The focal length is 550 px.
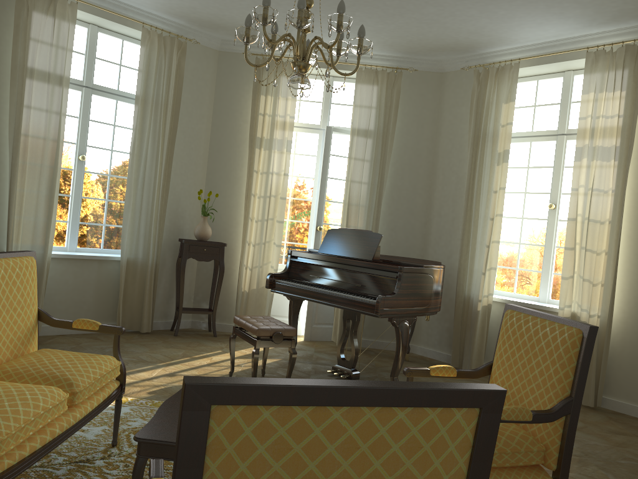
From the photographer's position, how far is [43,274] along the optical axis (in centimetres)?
544

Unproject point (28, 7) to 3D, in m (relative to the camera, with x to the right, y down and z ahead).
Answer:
(-2.76, -2.21, 5.26)

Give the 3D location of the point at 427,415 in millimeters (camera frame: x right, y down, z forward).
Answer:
(221, 357, 1125)

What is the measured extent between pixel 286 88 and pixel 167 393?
3.96 metres

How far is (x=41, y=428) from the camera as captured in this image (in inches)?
92.4

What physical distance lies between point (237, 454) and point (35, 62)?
5482mm

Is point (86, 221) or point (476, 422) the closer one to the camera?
point (476, 422)

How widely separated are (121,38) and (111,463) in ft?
16.4

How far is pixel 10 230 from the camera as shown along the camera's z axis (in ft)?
17.2

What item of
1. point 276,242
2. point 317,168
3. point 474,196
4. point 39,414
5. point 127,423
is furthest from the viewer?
point 317,168

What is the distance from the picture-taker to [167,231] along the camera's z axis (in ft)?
21.7

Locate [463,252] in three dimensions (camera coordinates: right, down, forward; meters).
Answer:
(1.62, 0.15, 6.22)

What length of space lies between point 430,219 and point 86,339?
4154 mm

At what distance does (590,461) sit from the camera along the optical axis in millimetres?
3796

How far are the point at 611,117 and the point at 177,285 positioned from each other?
4962 mm

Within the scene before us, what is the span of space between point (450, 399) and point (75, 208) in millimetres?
5885

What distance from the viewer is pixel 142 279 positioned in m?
6.28

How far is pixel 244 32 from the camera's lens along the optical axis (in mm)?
2939

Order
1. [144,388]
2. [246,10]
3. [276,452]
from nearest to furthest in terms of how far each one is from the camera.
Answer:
[276,452], [144,388], [246,10]

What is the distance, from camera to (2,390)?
2.29 m

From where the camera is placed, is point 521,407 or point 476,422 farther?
point 521,407

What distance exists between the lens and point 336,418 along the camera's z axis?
1.07m
